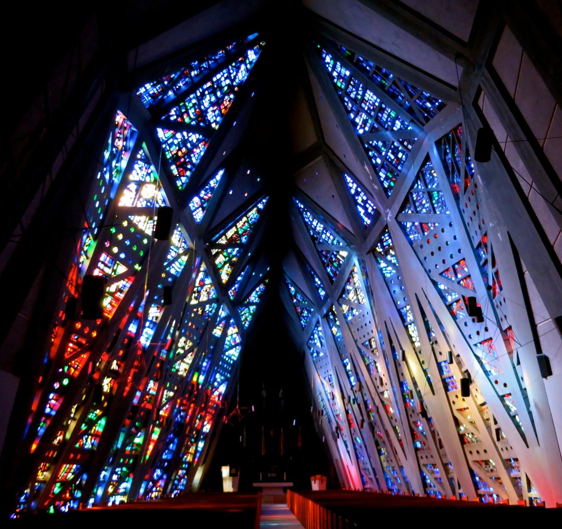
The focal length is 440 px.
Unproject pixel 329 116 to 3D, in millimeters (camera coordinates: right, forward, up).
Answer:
(1274, 11438, 3867)

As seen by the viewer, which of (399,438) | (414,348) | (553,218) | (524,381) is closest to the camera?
(553,218)

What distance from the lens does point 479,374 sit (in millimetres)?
8000

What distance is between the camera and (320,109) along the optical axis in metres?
11.8

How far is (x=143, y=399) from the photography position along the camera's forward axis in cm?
1138

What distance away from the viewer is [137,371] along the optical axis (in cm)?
1043

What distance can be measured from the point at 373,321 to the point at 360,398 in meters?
3.57

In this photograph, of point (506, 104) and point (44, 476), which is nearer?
point (506, 104)

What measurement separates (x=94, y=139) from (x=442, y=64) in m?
5.65

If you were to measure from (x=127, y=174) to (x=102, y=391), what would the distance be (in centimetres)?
448

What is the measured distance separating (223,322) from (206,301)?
319 cm

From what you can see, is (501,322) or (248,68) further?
(248,68)

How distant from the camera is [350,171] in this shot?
39.1 feet

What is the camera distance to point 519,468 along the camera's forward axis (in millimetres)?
7730

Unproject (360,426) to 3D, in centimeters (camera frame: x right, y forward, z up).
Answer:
(277, 1522, -566)

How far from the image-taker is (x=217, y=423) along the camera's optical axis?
70.8 ft

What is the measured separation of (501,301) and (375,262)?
5200 mm

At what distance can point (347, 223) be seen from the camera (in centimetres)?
1312

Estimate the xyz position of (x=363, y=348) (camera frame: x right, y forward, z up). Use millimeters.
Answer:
(2611, 13906, -2689)

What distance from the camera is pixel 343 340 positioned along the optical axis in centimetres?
1581

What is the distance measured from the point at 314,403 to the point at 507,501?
54.6 feet

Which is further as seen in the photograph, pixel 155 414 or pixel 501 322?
pixel 155 414

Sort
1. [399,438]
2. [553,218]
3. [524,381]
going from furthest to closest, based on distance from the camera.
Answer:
[399,438], [524,381], [553,218]
